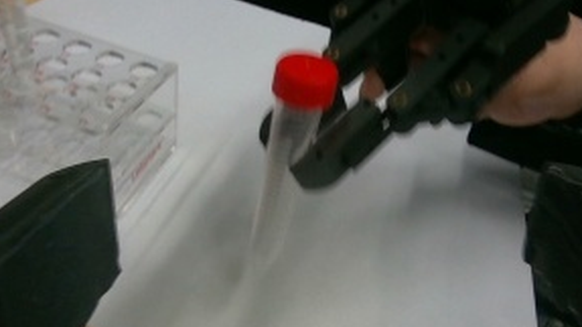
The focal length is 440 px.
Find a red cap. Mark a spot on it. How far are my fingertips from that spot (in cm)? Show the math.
Where the fingertips would meet: pixel (317, 192), depth ≈ 11.4 cm
Red cap: pixel (305, 74), depth ≈ 14.2 cm
Forward = object depth - fingertip depth = 14.2 - 11.4 = 2.8 cm
Right of the fingertips ≈ -0.1 cm
Down from the fingertips ≈ -3.6 cm
Total distance = sqrt(forward^2 + right^2 + down^2) = sqrt(2.8^2 + (-0.1)^2 + (-3.6)^2) = 4.6 cm
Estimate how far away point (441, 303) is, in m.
0.271
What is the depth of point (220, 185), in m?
0.312
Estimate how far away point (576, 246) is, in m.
0.077
